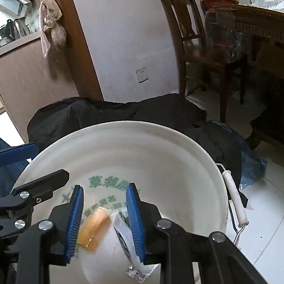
3D distance between the carton near 127,242 and the cigarette box near 95,226: 7.2 cm
the point at 189,259 to the point at 60,13 dist: 102.9 cm
the cigarette box near 95,226 distance from lens: 31.7 cm
farthest of the carton near 127,242 and the point at 164,232: the carton near 127,242
range to the point at 71,212: 8.7 cm
the point at 164,30 z-depth: 109.1 cm
the point at 207,122 distance from viewpoint: 88.2 cm
